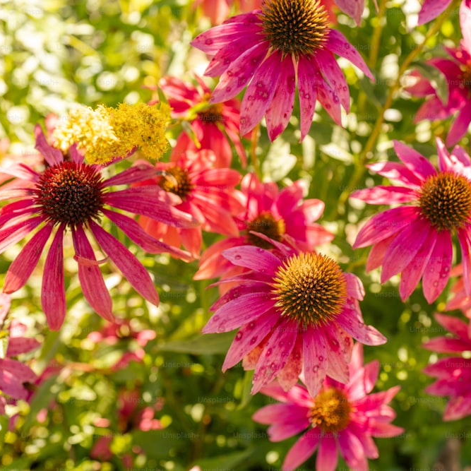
(1) Quick one: depth of the green leaf @ <200, 344>?
A: 45.1in
B: 13.9in
C: 25.0in
D: 7.7in
Solution: B
(2) What distance is there between the green leaf @ <200, 344> and the pink coneflower @ <75, 215>?
A: 1.5in
B: 0.7in
C: 3.2in
D: 0.3in
Solution: C
(3) please estimate depth for the pink coneflower @ <75, 215>
A: 5.9in
B: 8.6in
C: 12.5in
Solution: C
